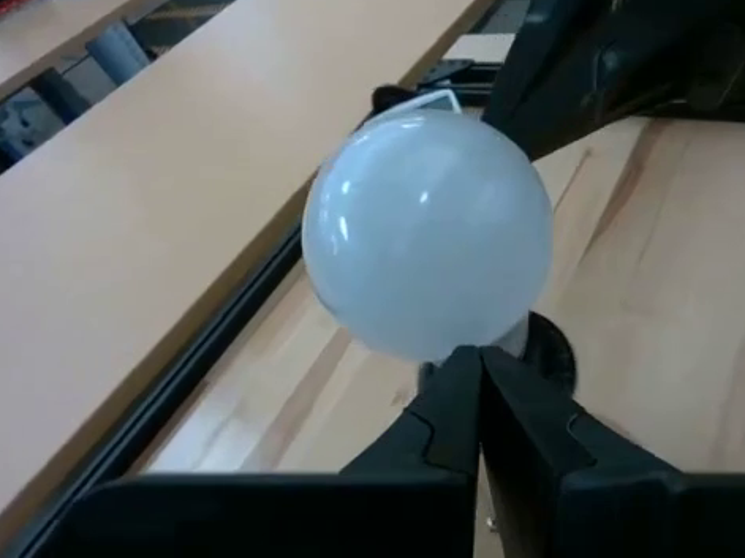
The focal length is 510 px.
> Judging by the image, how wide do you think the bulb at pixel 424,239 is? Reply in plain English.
Side to side, the width of the bulb at pixel 424,239 is about 62 millimetres.
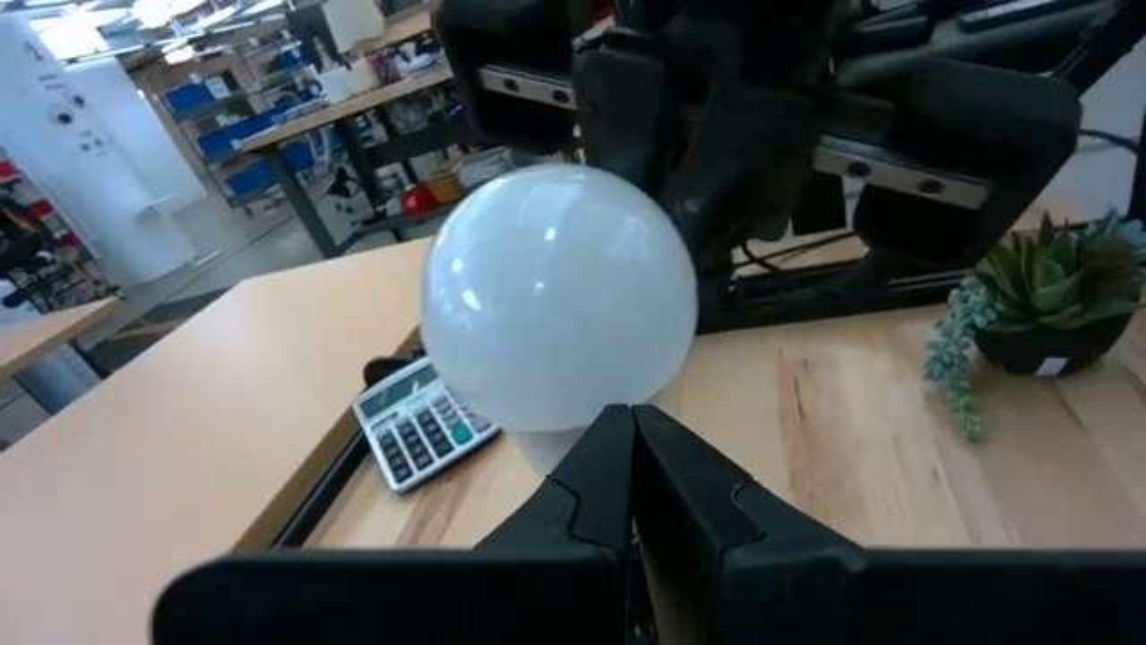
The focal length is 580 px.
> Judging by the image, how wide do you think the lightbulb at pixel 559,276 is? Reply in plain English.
Side to side, the width of the lightbulb at pixel 559,276 is about 60 millimetres.
